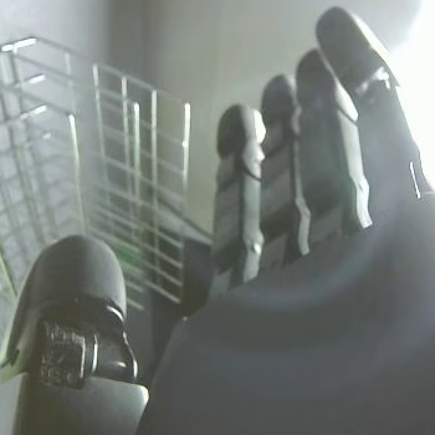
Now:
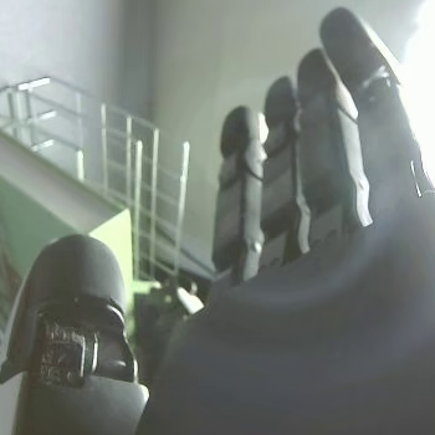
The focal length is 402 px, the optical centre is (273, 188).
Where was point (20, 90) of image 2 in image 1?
[3, 51]
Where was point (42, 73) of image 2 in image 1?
[27, 32]
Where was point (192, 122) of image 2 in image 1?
[190, 85]
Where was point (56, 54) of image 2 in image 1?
[40, 10]
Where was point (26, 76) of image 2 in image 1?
[9, 35]
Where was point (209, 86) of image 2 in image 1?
[207, 45]
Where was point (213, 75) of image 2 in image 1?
[211, 32]
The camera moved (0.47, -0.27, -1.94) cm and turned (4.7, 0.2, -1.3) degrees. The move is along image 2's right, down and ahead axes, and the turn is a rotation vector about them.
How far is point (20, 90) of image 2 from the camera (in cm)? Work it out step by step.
Same point in image 1: (3, 51)
Lens distortion: small
With the camera's turn undone = (3, 51) rotated by (-4.7, -0.2, 1.3) degrees = (10, 81)
Disparity in x = 10 − 20 = -10 px
Pixels from centre = 10 − 273 = -263 px
Depth = (focal length × move right − pixels from centre × move ahead) / disparity = (402 × 0.47 − (-263) × (-1.94)) / (-10) = (188.94 − 510.22) / (-10) = -321.28 / (-10) = 32.1 cm
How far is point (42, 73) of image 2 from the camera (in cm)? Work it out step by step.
Same point in image 1: (27, 32)
Lens distortion: small
With the camera's turn undone = (27, 32) rotated by (-4.7, -0.2, 1.3) degrees = (35, 63)
Disparity in y = 63 − 73 = -10 px
Pixels from centre = 63 − 188 = -125 px
Depth = (focal length × move down − pixels from centre × move ahead) / disparity = (402 × (-0.27) − (-125) × (-1.94)) / (-10) = (-108.54 − 242.5) / (-10) = -351.04 / (-10) = 35.1 cm
